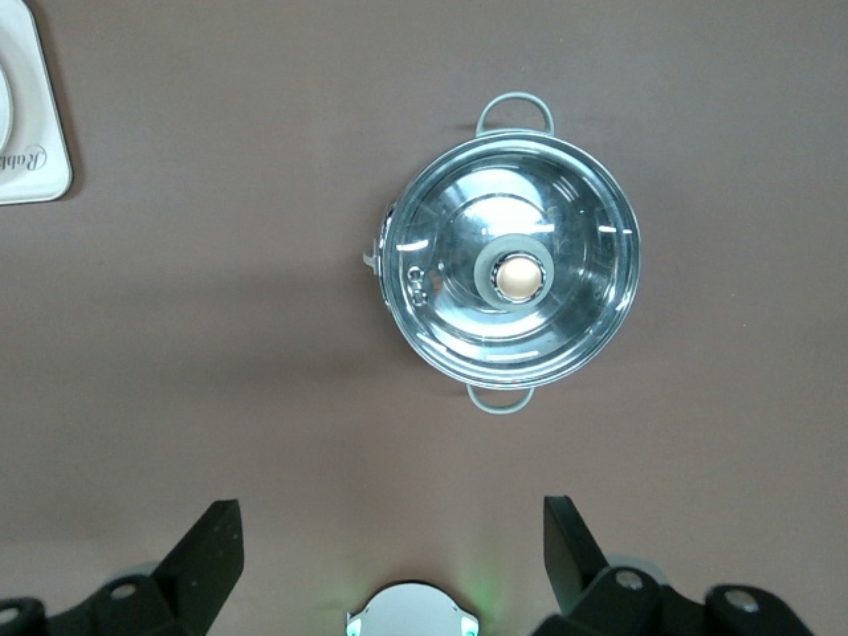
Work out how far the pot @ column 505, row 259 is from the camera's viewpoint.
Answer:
43.6 centimeters
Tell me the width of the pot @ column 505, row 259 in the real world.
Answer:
24.4 centimeters
